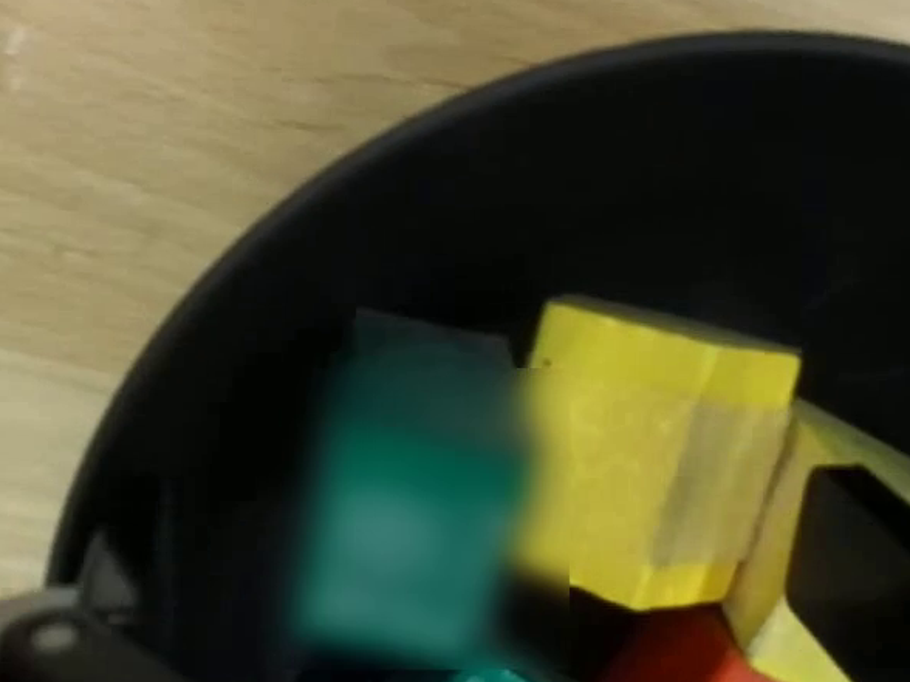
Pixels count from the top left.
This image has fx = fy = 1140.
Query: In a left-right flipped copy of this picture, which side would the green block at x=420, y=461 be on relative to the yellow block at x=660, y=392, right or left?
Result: right
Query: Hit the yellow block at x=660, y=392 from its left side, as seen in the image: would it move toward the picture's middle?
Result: no
